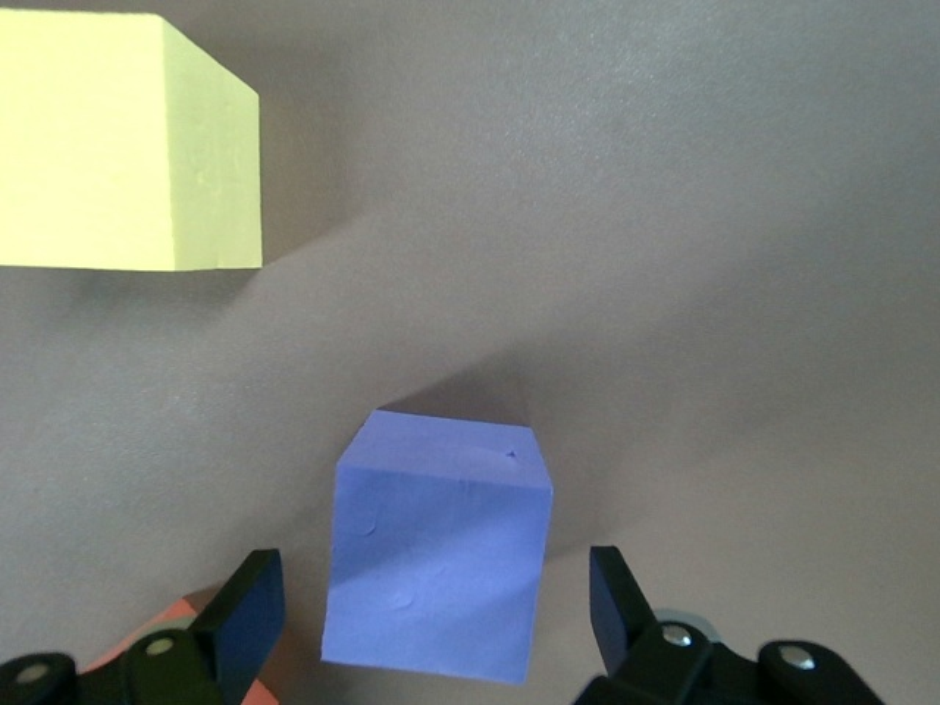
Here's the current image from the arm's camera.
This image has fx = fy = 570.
If the purple block near [442, 510] is dragged toward the yellow block near [132, 169], which side of the purple block near [442, 510] trails, right or left? right
Suppose a light puff of air blows the purple block near [442, 510] slightly toward the camera's left. Do the purple block near [442, 510] and the yellow block near [132, 169] end up further apart or closer together? closer together
